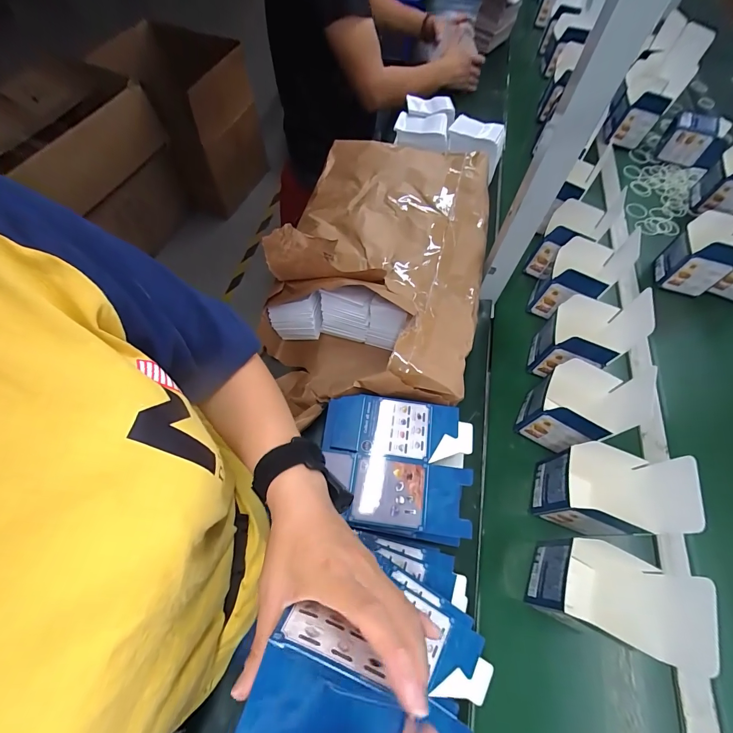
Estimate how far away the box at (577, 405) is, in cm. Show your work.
Endpoints: (516, 420), (657, 377)
True span: about 21.9 cm
Span in pixels = sqrt((657 - 516)^2 + (420 - 377)^2) = 147 px
Focal length: about 360 px
Distance = focal length * true span / span in pixels = 360 * 21.9 / 147 = 53.6 cm
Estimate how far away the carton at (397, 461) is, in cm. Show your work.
Endpoints: (398, 399), (398, 536)
True span: about 17.6 cm
Span in pixels = 536 - 399 = 137 px
Distance = focal length * true span / span in pixels = 360 * 17.6 / 137 = 46.2 cm
